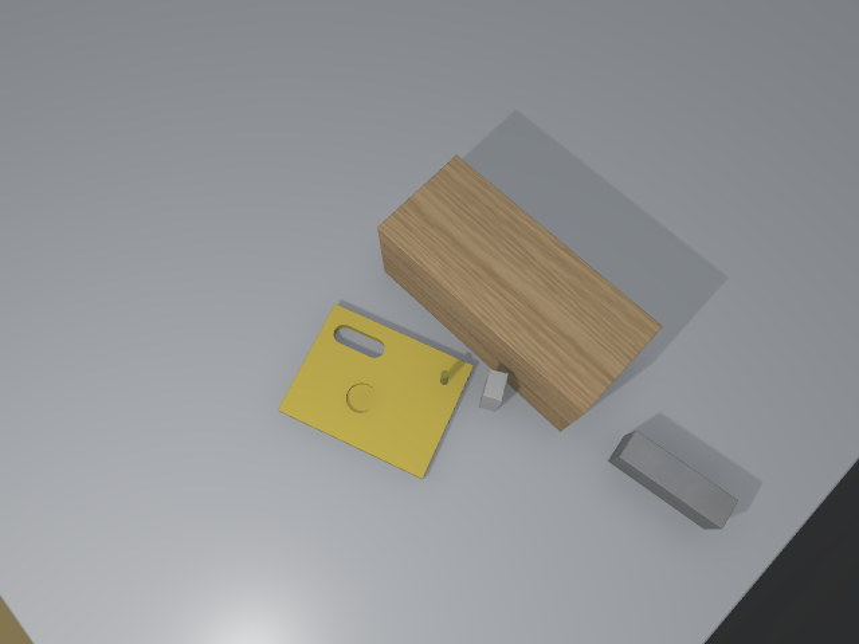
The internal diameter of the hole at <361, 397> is 3 cm.
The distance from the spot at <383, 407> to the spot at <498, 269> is 16 cm.
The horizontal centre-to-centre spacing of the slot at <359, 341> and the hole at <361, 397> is 5 cm.
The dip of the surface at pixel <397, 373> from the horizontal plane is 0 degrees.
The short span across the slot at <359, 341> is 2 cm.
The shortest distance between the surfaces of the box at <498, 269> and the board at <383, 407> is 1 cm.
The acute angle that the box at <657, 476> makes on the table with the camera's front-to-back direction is 54 degrees.
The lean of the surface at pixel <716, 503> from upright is 90 degrees.
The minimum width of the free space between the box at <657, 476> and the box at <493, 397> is 10 cm.
